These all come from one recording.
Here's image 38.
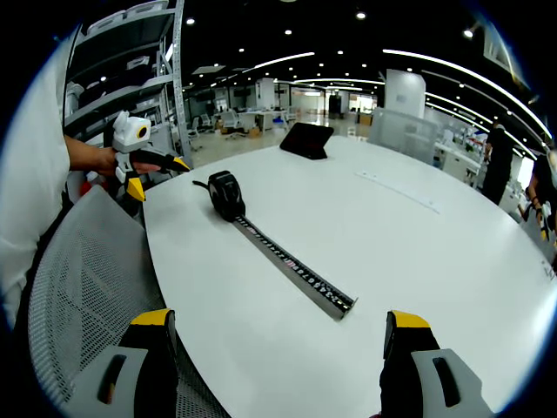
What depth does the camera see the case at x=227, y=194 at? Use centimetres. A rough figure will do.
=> Close to 32 cm.
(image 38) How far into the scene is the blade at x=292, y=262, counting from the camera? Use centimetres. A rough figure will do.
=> I'd say 25 cm.
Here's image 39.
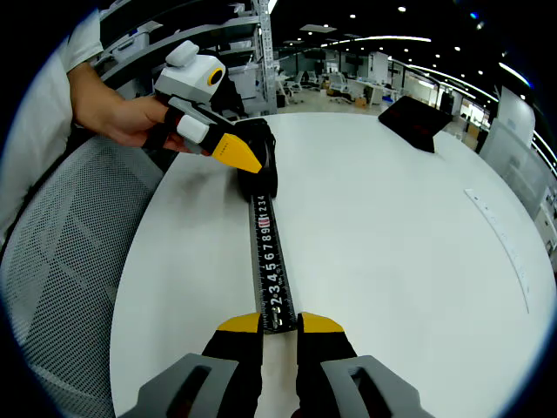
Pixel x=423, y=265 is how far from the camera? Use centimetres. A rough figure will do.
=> Its depth is about 14 cm.
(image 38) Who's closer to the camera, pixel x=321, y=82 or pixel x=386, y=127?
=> Pixel x=386, y=127 is the nearer one.
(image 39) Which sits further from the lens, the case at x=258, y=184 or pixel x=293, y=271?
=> The case at x=258, y=184 is the farther one.
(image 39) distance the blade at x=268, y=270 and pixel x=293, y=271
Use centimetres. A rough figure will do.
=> About 2 cm, straight-line.
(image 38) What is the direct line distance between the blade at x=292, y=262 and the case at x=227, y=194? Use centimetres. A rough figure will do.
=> Estimated: 17 cm.
